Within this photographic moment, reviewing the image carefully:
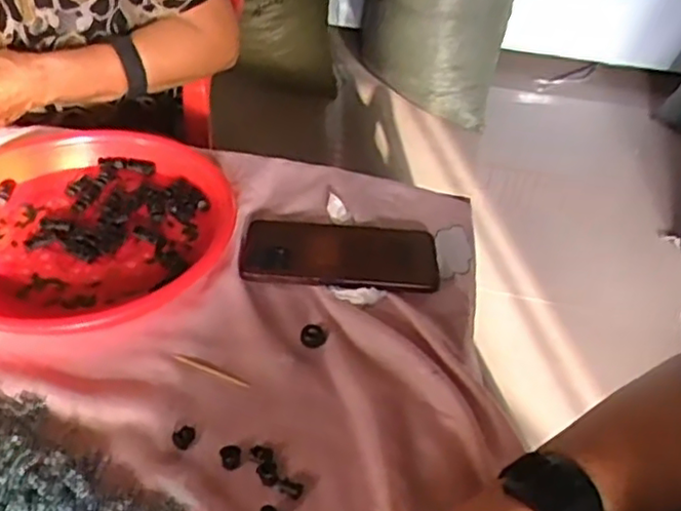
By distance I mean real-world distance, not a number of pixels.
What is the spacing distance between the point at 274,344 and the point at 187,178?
0.22 m

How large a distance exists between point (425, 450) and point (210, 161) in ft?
1.14

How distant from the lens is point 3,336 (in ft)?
1.61

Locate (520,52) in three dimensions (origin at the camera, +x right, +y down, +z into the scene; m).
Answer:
(0.520, -0.586, 1.959)

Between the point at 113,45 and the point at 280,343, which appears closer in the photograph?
the point at 280,343

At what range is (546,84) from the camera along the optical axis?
6.538 feet

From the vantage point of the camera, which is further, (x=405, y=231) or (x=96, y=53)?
(x=96, y=53)

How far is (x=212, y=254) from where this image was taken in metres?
0.57

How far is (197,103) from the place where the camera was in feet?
2.87

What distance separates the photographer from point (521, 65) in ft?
6.44

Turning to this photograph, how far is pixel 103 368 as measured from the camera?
0.49 metres

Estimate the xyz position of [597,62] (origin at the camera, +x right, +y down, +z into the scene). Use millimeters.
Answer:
(778, -586, 2052)

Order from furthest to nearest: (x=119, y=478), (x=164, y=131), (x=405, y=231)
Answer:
(x=164, y=131) → (x=405, y=231) → (x=119, y=478)

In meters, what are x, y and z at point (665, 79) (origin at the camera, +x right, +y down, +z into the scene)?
(0.989, -0.536, 2.064)

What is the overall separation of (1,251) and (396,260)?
0.33 m

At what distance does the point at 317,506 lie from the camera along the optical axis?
16.45 inches

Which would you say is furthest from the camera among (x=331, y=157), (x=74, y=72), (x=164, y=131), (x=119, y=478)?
(x=331, y=157)

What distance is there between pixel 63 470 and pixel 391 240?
321 millimetres

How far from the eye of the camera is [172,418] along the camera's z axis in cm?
45.3

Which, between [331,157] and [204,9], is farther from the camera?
[331,157]

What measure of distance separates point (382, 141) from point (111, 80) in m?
1.13

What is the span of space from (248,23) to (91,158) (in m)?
1.09

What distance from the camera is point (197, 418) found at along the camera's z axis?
455 millimetres
